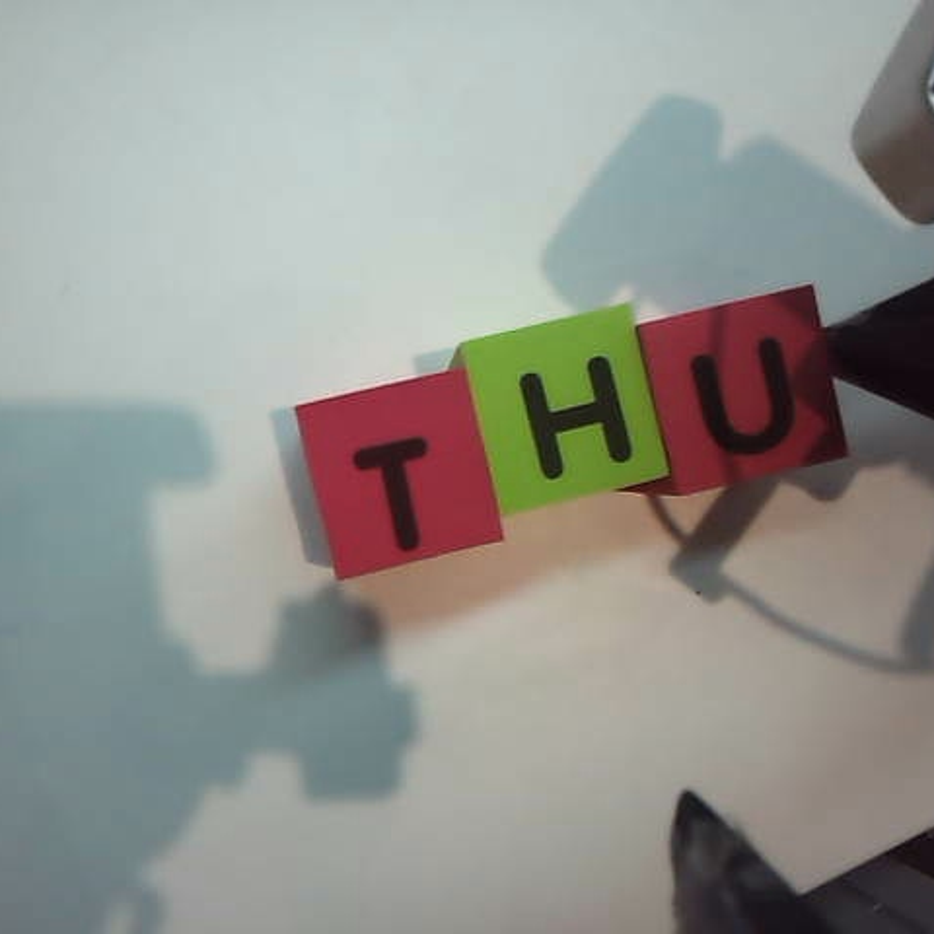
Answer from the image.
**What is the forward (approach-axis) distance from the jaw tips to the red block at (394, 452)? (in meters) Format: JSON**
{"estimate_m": 0.150}

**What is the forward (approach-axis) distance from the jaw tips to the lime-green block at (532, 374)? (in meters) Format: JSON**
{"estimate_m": 0.168}

